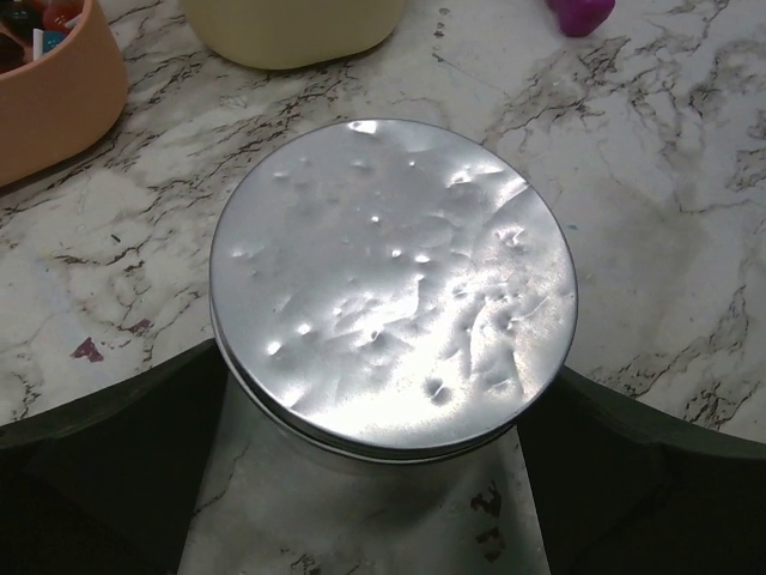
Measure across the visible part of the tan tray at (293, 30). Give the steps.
Actual span ≈ 8.3 cm
Edges: (196, 35), (388, 35)
Span in the image = 388 − 196 = 192 px
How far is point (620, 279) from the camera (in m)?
0.187
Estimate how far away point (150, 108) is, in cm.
19.1
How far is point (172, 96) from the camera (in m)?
0.195
